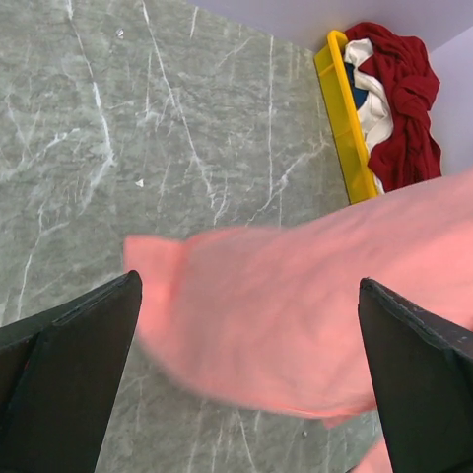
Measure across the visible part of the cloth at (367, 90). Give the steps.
Actual size ≈ 19.1 cm
Edges: (355, 40), (381, 142)
Apparent size = √((381 − 355)² + (142 − 40)²) = 105 px
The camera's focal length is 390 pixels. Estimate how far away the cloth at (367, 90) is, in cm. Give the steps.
Depth = focal length × actual size ÷ apparent size = 390 × 19.1 ÷ 105 = 70.9 cm
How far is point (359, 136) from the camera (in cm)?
65.3
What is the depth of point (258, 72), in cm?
62.4
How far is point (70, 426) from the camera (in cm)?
9.7
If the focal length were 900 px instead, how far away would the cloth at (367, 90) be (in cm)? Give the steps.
Depth = focal length × actual size ÷ apparent size = 900 × 19.1 ÷ 105 = 163.7 cm
